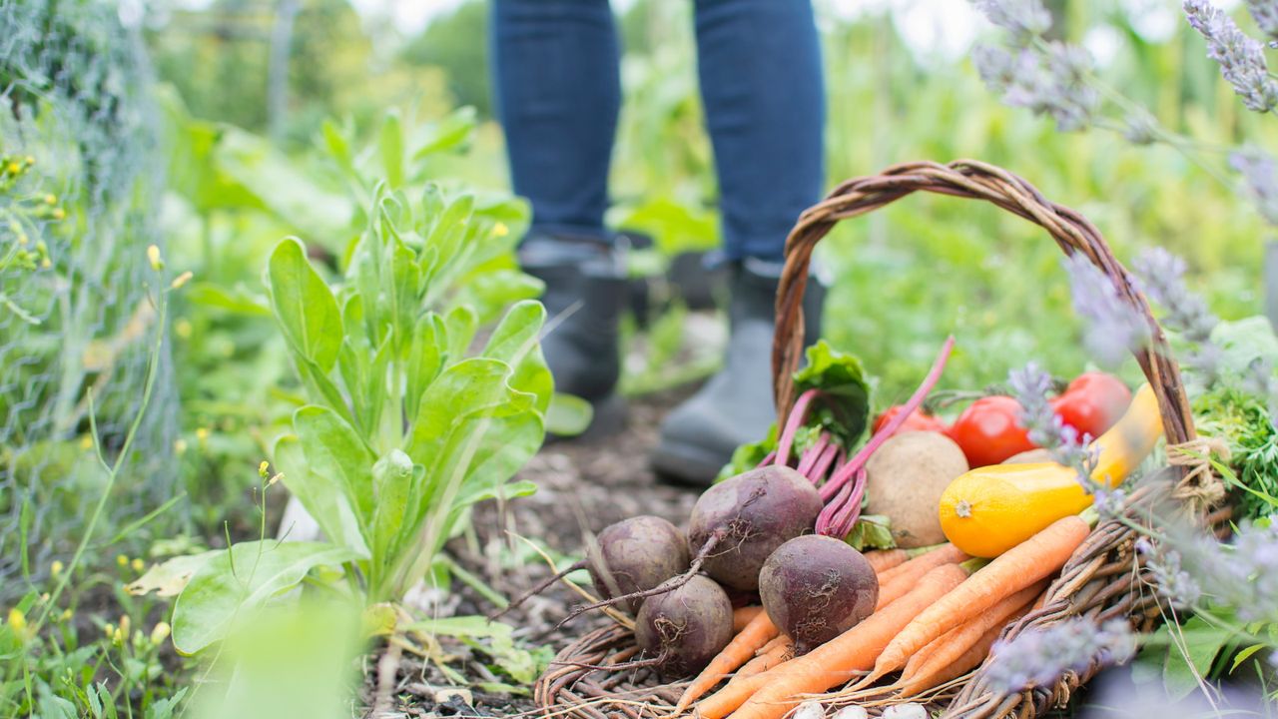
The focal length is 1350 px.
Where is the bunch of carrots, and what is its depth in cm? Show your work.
Location: (898, 635)
Edges: (671, 715), (1089, 527)
Size in the image = sqrt((1089 - 671)^2 + (715 - 527)^2) = 458 px
Actual size: about 25.7 cm
Depth = focal length * actual size / size in the image = 1350 * 25.7 / 458 = 75.8 cm
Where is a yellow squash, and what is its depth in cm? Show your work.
Location: (1040, 486)
Edges: (946, 535), (1160, 424)
Size in the image = sqrt((1160 - 946)^2 + (535 - 424)^2) = 241 px
Actual size: about 13.9 cm
Depth = focal length * actual size / size in the image = 1350 * 13.9 / 241 = 77.9 cm
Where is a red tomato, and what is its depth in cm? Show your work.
Location: (990, 431)
Edges: (950, 437), (1020, 424)
Size in the image = sqrt((1020 - 950)^2 + (437 - 424)^2) = 71 px
Actual size: about 4.7 cm
Depth = focal length * actual size / size in the image = 1350 * 4.7 / 71 = 89.4 cm
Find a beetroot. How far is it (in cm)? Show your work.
Location: (625, 563)
Edges: (489, 617), (684, 540)
Size in the image = sqrt((684 - 489)^2 + (617 - 540)^2) = 210 px
Actual size: about 12.3 cm
Depth = focal length * actual size / size in the image = 1350 * 12.3 / 210 = 79.1 cm
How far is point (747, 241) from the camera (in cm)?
123.1
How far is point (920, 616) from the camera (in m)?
0.75
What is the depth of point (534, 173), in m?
1.34
